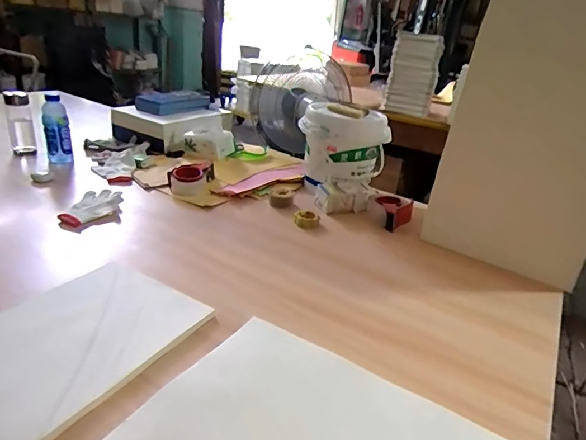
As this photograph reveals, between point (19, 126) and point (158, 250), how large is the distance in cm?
69.0

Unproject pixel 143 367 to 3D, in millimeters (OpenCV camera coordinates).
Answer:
(-218, 216, 639)

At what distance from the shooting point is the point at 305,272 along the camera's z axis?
923mm

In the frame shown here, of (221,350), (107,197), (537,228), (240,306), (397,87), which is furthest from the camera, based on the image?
(397,87)

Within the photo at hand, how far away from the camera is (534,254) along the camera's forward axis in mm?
1011

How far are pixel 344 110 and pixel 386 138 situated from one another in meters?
0.15

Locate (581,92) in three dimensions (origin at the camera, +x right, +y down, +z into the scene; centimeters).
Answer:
(62.4, -27.5, 89.9)

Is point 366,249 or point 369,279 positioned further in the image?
point 366,249

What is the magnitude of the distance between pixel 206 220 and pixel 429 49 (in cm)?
194.1

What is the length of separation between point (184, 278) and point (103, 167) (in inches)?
25.14

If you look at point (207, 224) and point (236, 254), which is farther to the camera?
point (207, 224)

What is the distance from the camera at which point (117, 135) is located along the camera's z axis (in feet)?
5.15

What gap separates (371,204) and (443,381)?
623 millimetres

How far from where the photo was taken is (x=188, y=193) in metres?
1.20

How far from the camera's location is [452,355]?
2.395 feet

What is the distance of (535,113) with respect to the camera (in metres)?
0.95

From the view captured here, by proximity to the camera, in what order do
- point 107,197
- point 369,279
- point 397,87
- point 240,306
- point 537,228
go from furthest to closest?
1. point 397,87
2. point 107,197
3. point 537,228
4. point 369,279
5. point 240,306

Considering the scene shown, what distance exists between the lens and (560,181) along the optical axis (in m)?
0.97

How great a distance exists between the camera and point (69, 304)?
717 millimetres

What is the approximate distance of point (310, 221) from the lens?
1121 mm

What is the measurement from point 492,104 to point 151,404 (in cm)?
93.8

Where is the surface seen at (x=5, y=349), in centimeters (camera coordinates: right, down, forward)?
(-42.0, 19.0, 64.9)
